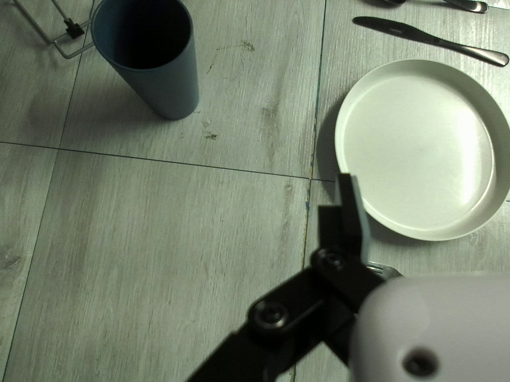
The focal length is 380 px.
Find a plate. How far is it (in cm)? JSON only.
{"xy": [424, 142], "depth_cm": 52.8}
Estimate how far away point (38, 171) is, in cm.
45.5
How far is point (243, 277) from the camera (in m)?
0.460
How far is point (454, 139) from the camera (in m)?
0.536
